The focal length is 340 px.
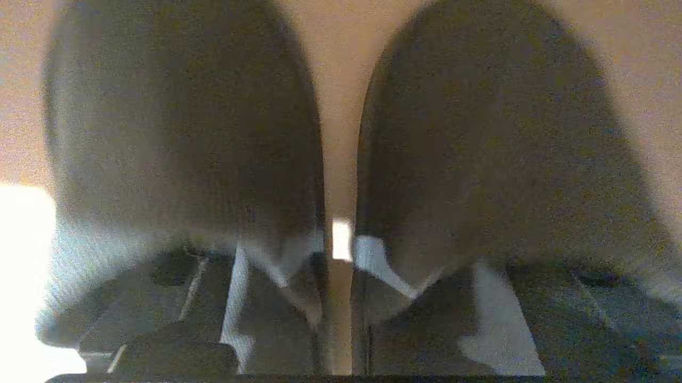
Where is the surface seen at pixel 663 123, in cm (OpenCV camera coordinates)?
(12.8, -2.8, 13.4)

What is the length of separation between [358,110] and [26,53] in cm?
12.4

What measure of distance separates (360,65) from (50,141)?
0.118 meters

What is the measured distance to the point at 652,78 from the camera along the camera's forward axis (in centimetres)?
13.4

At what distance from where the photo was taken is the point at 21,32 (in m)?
0.124

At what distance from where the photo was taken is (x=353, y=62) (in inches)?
5.18

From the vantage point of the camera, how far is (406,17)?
13.0cm

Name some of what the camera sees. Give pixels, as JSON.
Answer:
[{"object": "slippers", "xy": [186, 133]}]

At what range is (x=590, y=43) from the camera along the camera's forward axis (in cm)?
13.2

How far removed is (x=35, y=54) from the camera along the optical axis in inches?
4.90

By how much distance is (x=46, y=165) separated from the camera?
0.124 metres

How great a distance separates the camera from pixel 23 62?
4.90 inches

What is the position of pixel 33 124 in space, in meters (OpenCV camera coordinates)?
(-0.113, -0.025, 0.124)
